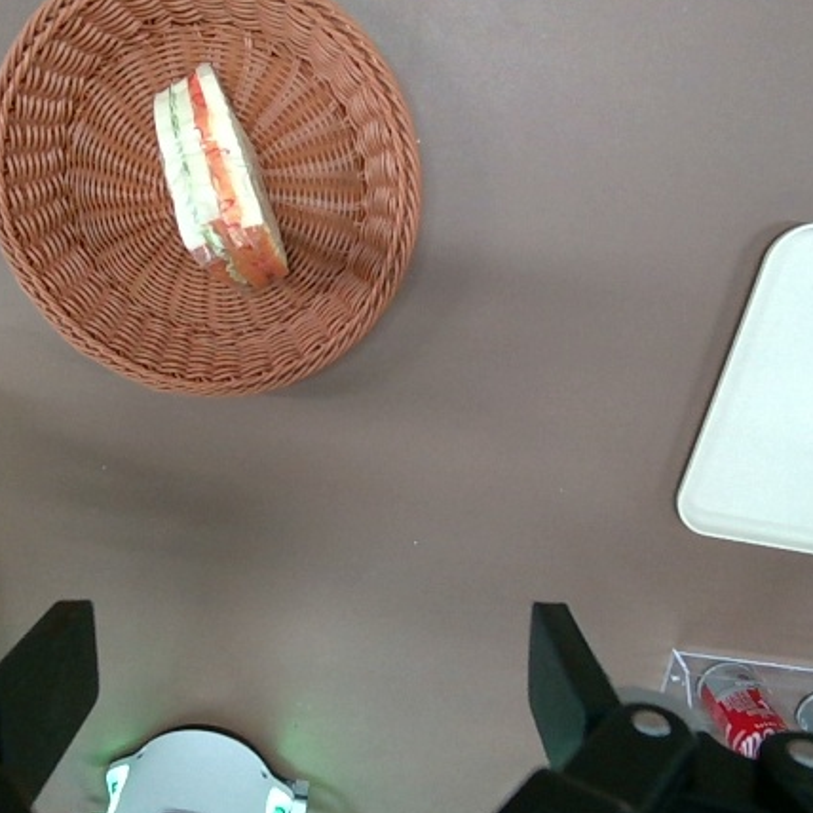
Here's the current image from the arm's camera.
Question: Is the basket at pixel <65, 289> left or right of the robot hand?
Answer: left

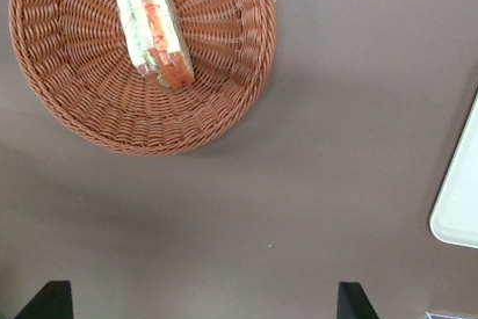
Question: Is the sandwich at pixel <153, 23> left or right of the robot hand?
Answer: left

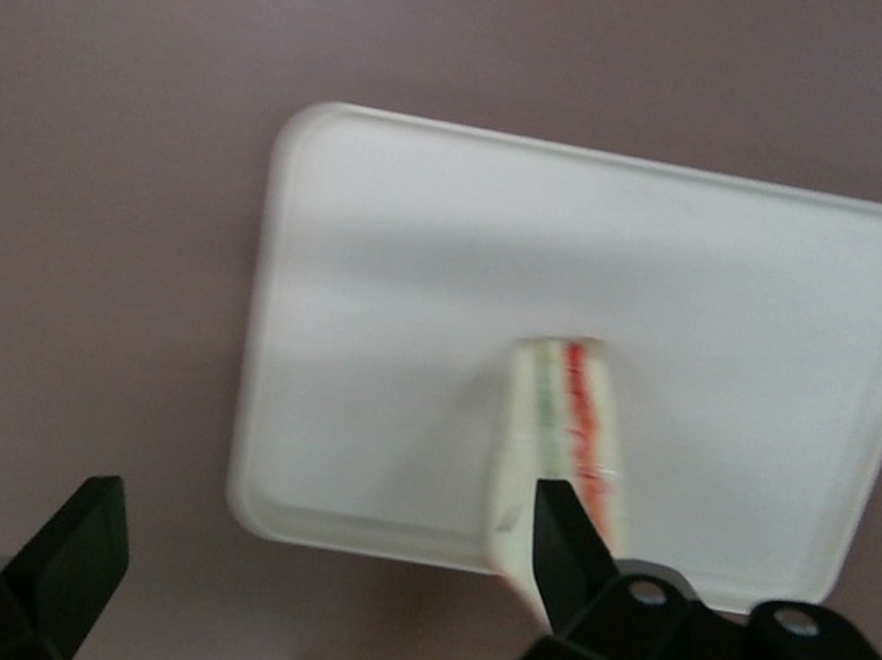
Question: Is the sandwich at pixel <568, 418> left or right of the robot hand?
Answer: right

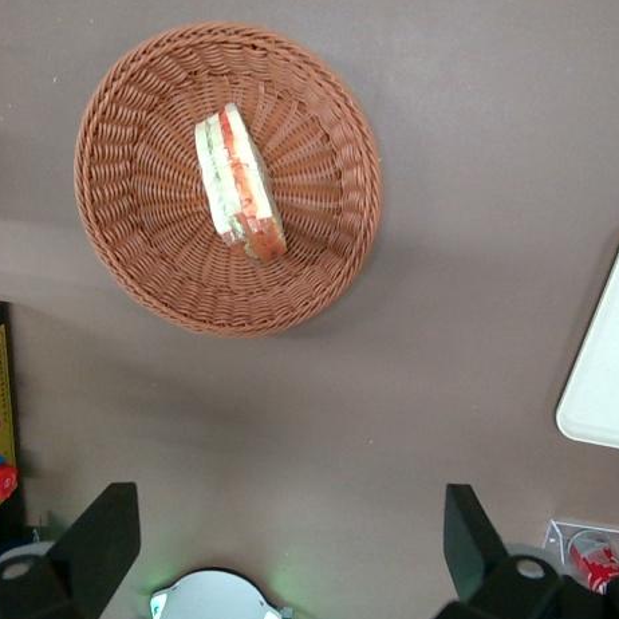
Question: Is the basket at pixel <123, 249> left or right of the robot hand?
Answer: left

